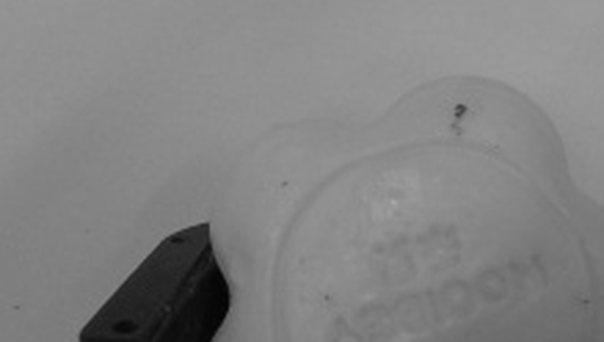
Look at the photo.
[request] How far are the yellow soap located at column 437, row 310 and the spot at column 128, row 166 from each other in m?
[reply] 0.077
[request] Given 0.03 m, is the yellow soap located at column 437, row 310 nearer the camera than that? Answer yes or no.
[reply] no
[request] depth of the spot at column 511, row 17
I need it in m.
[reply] 0.122
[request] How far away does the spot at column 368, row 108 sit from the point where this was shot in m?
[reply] 0.119
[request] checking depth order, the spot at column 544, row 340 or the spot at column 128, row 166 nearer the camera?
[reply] spot at column 544, row 340
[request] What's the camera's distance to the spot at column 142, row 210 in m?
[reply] 0.118
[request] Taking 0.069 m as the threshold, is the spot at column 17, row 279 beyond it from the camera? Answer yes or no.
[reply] yes
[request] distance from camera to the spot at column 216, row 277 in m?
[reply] 0.086
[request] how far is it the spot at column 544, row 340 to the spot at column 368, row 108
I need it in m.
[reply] 0.066
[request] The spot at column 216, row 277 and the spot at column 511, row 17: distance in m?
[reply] 0.081
